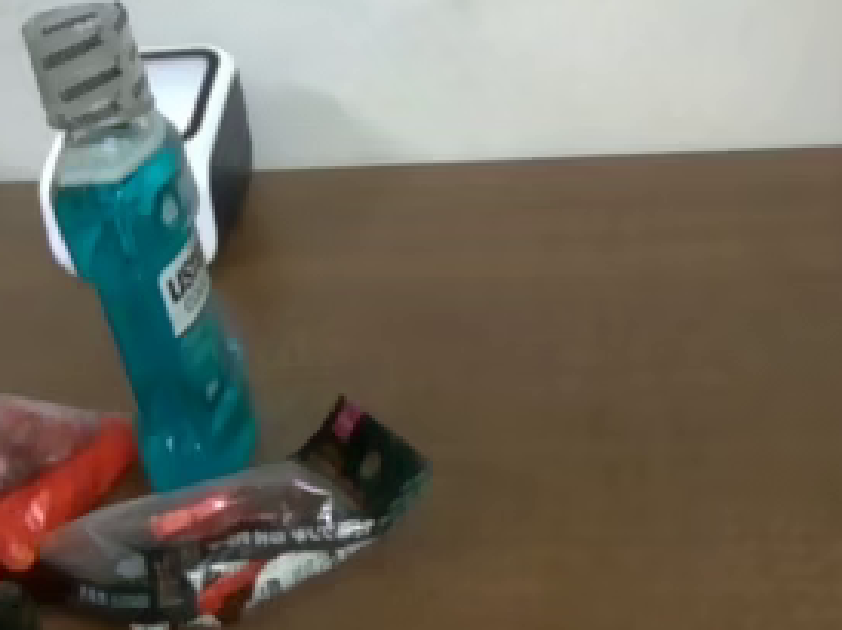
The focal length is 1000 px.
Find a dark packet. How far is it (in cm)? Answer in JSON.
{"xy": [185, 554], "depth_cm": 31.0}
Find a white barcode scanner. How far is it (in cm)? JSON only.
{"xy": [195, 75], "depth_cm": 55.5}
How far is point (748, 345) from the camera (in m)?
0.43
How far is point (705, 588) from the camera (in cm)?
31.6
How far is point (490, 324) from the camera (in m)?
0.46
